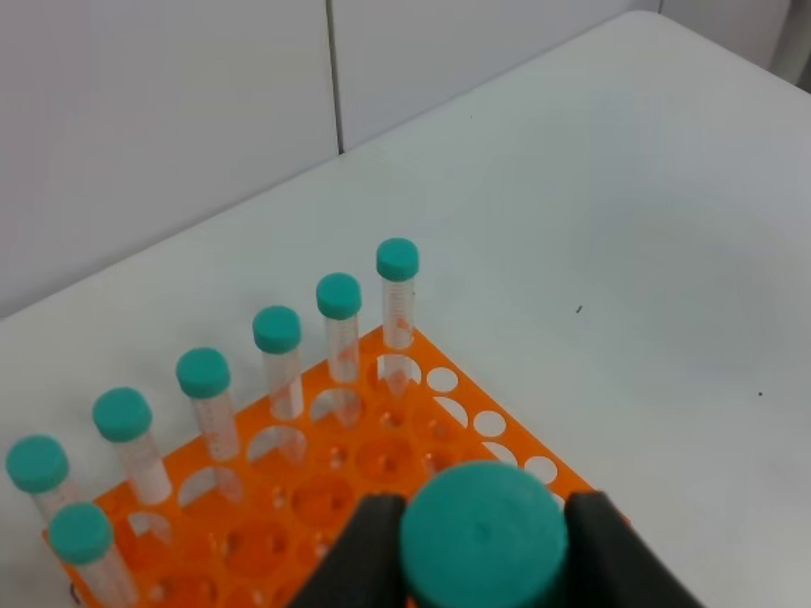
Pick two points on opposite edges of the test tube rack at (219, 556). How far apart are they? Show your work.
True size ≈ 20.5 cm
Edges: (87, 607), (494, 403)
Size in the image = sqrt((494 - 87)^2 + (607 - 403)^2) = 455 px
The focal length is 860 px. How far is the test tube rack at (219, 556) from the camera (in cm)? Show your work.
Distance from the camera = focal length * true size / size in the image = 860 * 20.5 / 455 = 38.7 cm
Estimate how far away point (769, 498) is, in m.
0.44
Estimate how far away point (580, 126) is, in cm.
64.6
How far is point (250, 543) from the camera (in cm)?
37.9
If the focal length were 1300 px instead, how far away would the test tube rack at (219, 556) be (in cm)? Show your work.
Distance from the camera = focal length * true size / size in the image = 1300 * 20.5 / 455 = 58.6 cm
